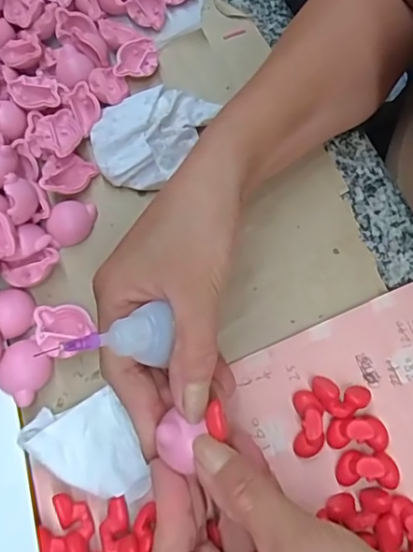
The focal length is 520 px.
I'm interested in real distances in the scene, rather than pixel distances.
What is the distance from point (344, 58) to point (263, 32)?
10.7 centimetres

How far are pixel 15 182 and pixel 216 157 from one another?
12.4 centimetres

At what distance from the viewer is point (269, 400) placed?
309 millimetres

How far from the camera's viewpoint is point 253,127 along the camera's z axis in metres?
0.276

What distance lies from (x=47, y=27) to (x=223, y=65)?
0.434 feet

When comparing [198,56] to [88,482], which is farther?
[198,56]

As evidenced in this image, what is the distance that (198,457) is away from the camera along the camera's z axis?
254 millimetres

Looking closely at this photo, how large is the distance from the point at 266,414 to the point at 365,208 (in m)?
0.139

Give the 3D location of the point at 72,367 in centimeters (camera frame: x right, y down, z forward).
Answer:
(-7.5, 4.8, 32.5)

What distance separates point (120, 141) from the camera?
13.44 inches

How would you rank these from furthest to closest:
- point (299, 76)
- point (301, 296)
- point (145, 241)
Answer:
point (301, 296) → point (299, 76) → point (145, 241)

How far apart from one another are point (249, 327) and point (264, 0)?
25.7 cm

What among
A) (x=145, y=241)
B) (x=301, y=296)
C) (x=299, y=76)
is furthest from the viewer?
(x=301, y=296)

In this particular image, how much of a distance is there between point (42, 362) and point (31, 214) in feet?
0.283

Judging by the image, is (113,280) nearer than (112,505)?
Yes

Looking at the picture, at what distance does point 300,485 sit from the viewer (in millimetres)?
301

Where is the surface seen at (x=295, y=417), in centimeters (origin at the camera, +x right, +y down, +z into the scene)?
(5.1, 7.4, 30.7)

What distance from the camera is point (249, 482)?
0.240 m

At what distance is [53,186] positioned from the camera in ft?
1.103

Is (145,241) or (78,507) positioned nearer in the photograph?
(145,241)

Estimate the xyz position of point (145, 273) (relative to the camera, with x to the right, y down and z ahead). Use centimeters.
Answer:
(-2.8, -0.3, 25.3)

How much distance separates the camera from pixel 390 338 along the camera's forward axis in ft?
1.015

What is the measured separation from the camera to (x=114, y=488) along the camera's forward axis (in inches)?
11.66
